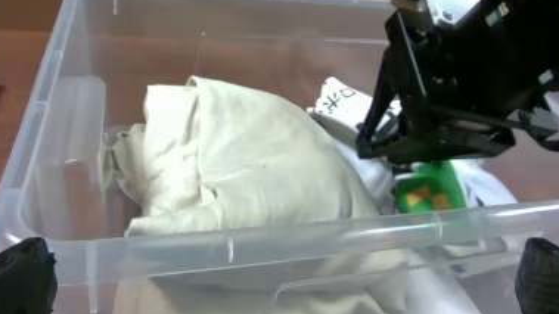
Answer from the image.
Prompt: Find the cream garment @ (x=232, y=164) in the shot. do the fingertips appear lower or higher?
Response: lower

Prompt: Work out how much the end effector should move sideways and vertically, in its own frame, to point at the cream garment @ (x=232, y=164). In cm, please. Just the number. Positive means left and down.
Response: [3.5, 9.6]

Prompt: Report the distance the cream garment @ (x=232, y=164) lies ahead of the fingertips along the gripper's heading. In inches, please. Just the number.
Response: 6.8

